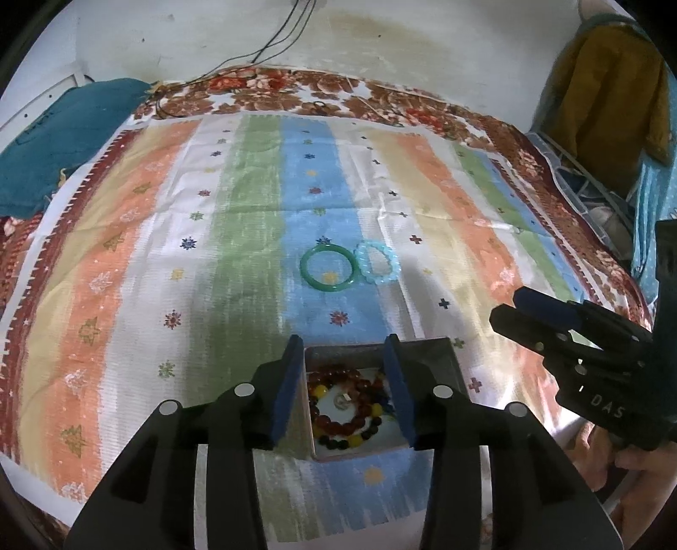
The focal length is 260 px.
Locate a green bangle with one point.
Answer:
(330,271)

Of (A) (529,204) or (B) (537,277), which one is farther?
(A) (529,204)

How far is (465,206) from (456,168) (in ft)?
0.637

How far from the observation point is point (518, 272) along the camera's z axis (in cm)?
42.0

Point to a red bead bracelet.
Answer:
[339, 375]

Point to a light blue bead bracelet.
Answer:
(377, 269)

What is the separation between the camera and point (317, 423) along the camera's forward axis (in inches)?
8.46

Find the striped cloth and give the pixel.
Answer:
(237, 237)

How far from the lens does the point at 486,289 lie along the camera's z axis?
0.370 m

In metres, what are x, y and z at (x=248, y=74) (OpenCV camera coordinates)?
(-0.326, -0.707, 0.648)

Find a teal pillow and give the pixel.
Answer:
[55, 140]

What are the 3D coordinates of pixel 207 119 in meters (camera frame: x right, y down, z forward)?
(-0.352, -0.415, 0.514)

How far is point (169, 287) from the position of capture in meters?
0.255

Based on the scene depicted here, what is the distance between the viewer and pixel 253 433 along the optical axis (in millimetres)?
65

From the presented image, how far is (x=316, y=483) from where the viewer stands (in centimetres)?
17.8

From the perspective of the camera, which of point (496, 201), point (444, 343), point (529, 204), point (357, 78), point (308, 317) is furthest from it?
point (357, 78)

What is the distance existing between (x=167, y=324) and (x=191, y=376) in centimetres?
6.6

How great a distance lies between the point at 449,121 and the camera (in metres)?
0.782

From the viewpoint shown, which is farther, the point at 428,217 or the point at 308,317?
the point at 428,217

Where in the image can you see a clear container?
(588,191)

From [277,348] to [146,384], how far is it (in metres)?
0.146

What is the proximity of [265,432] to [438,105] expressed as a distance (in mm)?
1138

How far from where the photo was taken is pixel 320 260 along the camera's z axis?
0.337 meters
